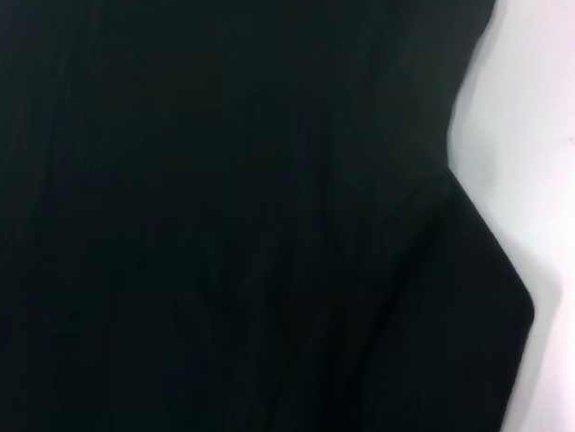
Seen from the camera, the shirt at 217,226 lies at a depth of 27 centimeters.
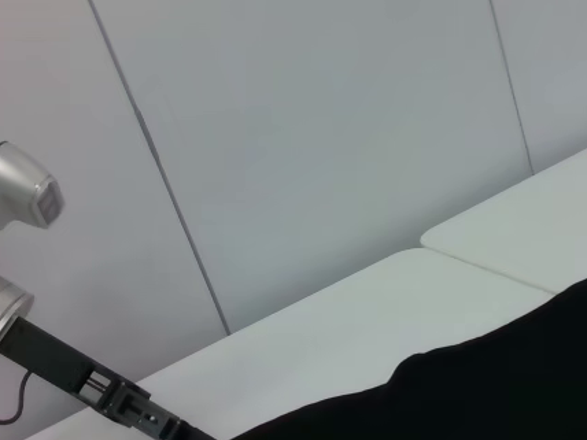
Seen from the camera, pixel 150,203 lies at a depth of 79 centimeters.
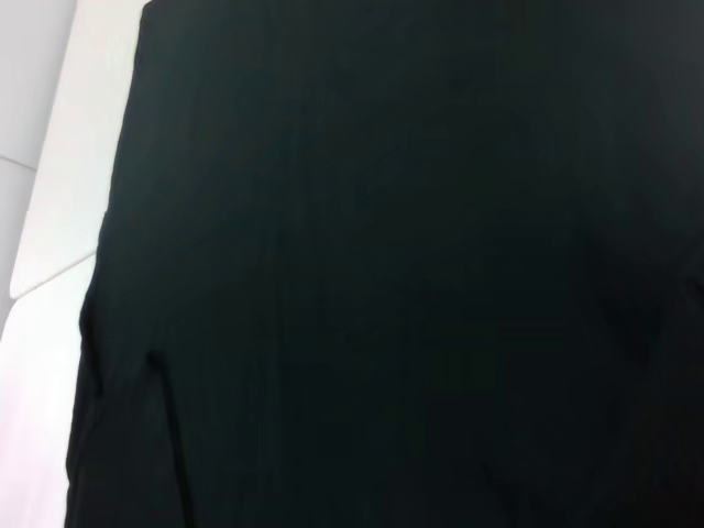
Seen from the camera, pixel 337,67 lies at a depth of 41 centimeters.
